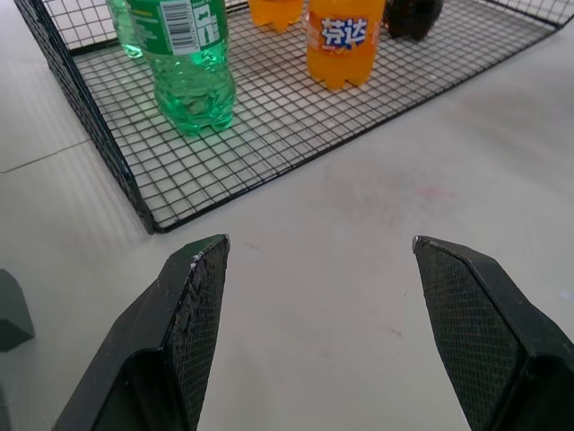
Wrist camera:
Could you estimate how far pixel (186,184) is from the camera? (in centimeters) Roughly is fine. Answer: roughly 24 cm
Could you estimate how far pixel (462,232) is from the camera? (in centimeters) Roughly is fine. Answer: roughly 22 cm
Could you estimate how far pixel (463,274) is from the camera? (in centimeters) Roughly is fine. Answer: roughly 8 cm
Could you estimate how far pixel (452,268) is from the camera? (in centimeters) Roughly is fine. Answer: roughly 8 cm
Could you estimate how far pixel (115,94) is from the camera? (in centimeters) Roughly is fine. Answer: roughly 31 cm
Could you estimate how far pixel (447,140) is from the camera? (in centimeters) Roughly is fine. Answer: roughly 28 cm
